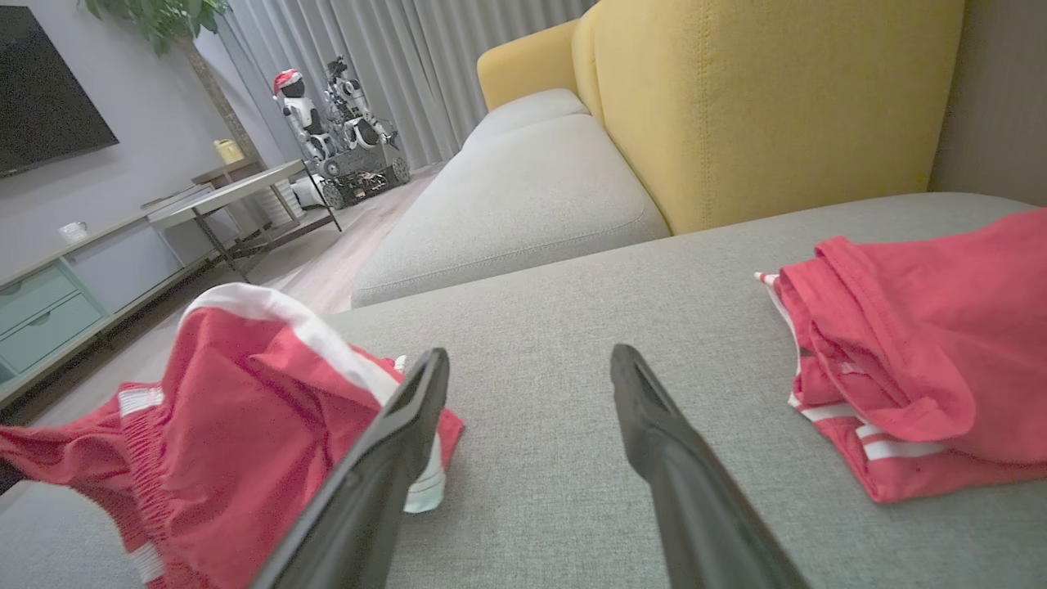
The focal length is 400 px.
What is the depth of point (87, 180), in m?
2.13
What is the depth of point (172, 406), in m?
0.21
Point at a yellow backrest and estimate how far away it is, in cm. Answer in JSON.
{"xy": [769, 101], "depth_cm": 44.9}
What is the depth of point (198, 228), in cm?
240.0
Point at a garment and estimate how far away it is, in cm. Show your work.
Pixel: (201, 456)
Edge pixels: (113, 519), (284, 295)
Span in the image = √((284 - 113)² + (519 - 295)²) = 282 px
Actual span ≈ 14.4 cm
Depth = focal length × actual span / span in the image = 400 × 14.4 / 282 = 20.4 cm
